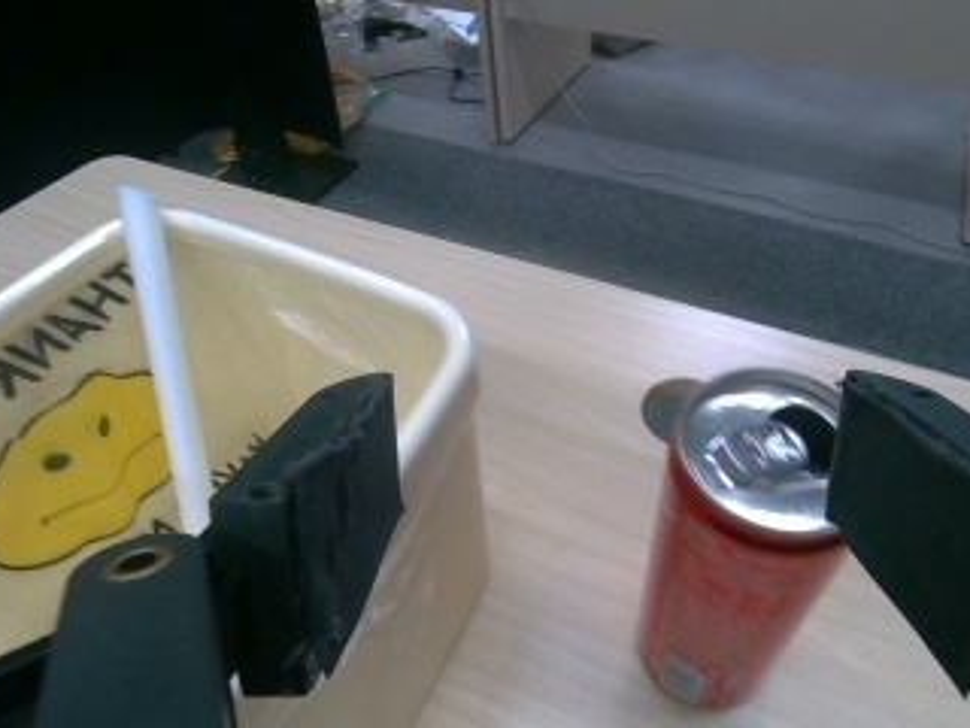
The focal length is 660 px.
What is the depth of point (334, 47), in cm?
219.4
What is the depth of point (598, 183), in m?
1.65
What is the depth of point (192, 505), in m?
0.23
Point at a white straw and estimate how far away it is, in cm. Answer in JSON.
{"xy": [140, 219], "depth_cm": 23.3}
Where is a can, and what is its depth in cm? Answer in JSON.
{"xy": [750, 547], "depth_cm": 16.5}
